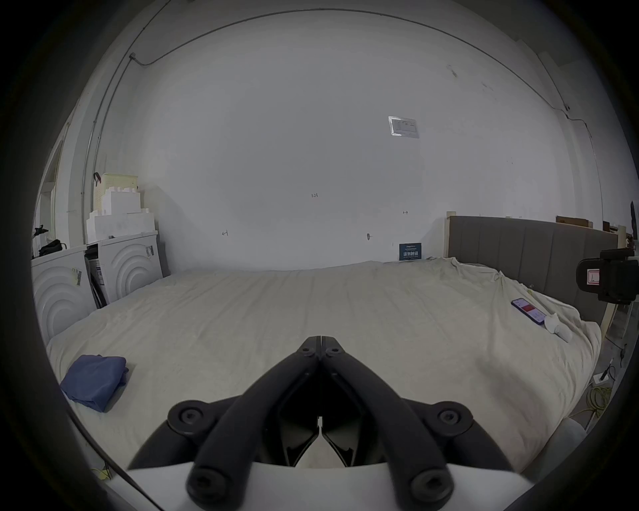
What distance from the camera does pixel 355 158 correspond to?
3.669ft

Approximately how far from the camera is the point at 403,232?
47.64 inches

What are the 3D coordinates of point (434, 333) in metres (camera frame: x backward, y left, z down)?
(-0.417, -0.303, 0.206)

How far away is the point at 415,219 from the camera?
1.19 meters

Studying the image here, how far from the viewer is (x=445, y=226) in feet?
3.85

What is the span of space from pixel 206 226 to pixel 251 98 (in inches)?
39.61

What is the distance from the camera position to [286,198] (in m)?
1.17

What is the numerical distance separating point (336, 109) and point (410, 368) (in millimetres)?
1439

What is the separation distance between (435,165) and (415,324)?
3.990ft

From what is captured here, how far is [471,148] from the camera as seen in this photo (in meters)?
1.06

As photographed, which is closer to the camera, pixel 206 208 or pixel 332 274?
pixel 332 274

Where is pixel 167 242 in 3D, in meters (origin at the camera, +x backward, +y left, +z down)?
(-1.214, 1.249, -0.112)

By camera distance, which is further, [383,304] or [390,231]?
[390,231]

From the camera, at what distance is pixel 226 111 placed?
1017 mm

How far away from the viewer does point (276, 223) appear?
1.20m

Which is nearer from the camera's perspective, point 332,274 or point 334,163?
point 332,274

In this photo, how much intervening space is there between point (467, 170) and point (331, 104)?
1159 millimetres

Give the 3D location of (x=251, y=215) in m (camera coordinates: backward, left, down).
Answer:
(-1.184, 0.455, -0.273)

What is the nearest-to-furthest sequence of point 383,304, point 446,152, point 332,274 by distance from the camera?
point 383,304 → point 332,274 → point 446,152

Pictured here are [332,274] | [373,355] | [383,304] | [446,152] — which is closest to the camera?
[373,355]

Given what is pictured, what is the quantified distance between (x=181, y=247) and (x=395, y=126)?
1843mm

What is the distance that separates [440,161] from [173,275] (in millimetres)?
2103

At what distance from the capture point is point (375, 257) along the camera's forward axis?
1.24 meters
